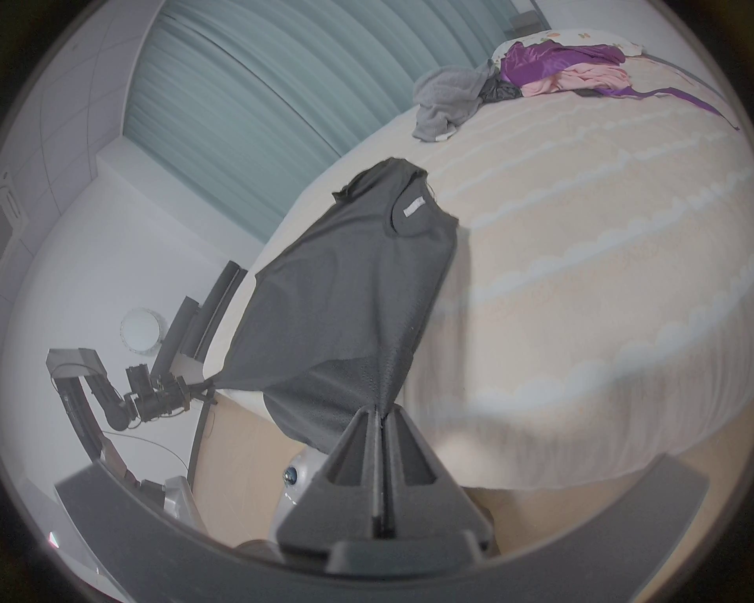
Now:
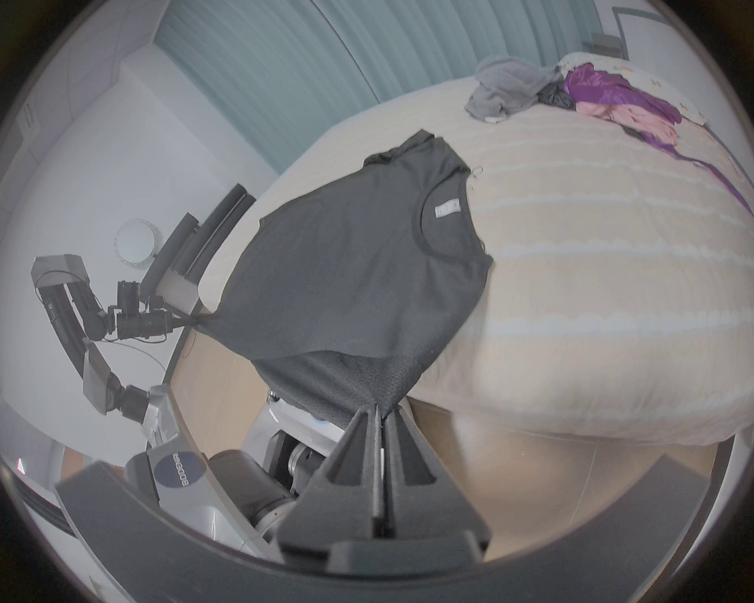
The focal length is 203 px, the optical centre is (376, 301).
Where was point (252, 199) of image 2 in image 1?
[245, 271]
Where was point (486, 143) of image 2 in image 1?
[442, 160]
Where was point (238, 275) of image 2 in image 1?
[230, 360]
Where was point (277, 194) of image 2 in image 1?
[261, 266]
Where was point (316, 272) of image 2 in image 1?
[291, 355]
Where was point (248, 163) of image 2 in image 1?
[235, 238]
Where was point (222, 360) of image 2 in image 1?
[243, 439]
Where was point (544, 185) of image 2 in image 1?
[517, 184]
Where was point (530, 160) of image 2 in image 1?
[493, 161]
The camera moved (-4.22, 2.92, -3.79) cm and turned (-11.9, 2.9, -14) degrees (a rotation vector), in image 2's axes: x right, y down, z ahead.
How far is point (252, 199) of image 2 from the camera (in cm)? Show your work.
In image 1: (245, 271)
Lens distortion: too large to triangulate
Depth by eye: about 200.8 cm
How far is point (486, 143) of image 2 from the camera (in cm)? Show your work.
In image 1: (442, 160)
Lens distortion: too large to triangulate
Depth by eye: about 27.2 cm
